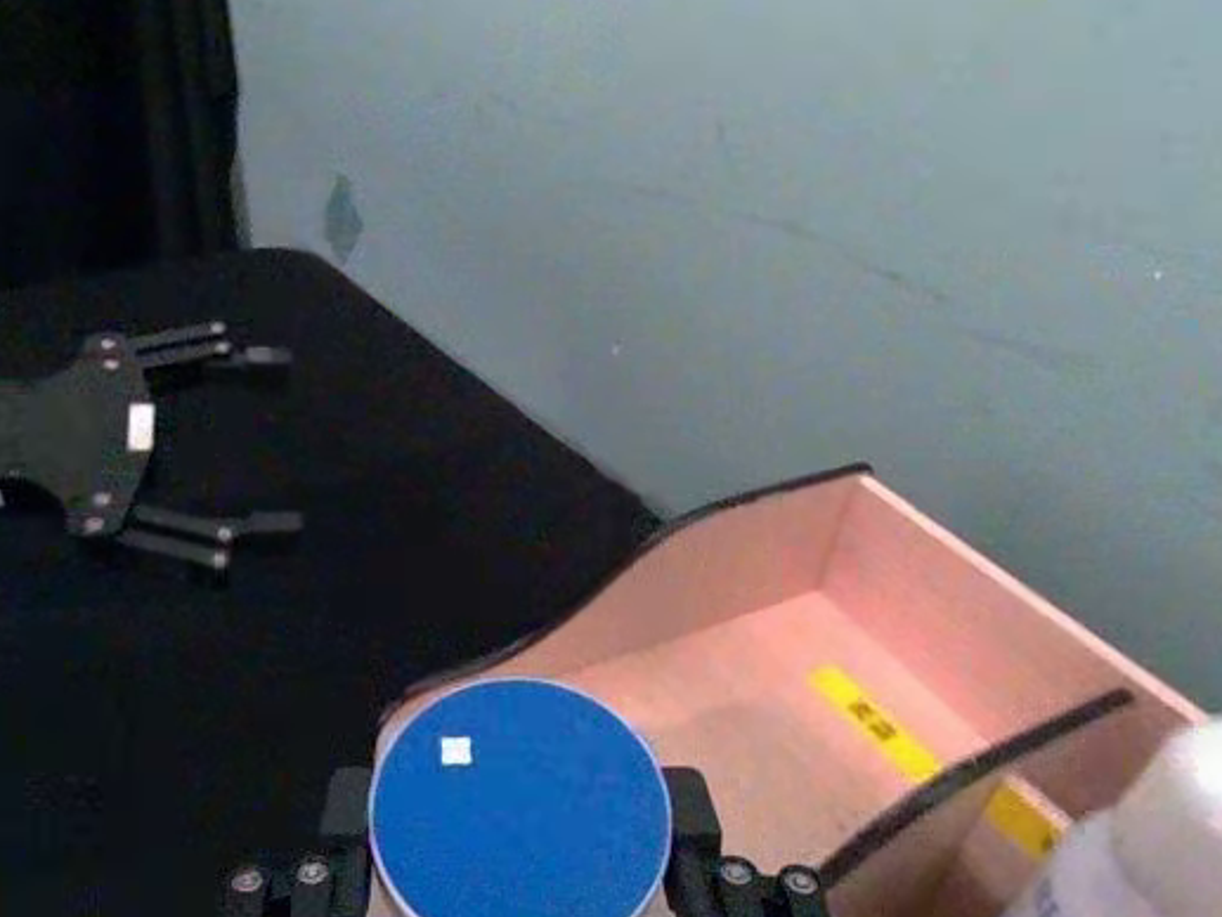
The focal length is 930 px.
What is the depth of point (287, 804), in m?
0.365
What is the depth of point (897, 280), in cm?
37.1
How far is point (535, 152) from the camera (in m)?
0.538
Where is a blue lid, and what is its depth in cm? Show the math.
Position in the image: (518, 802)
Edge pixels: (372, 821), (670, 821)
Apparent span = 670 - 372 = 298 px
Real span ≈ 4.5 cm
Depth = focal length * real span / apparent span = 930 * 4.5 / 298 = 14.0 cm
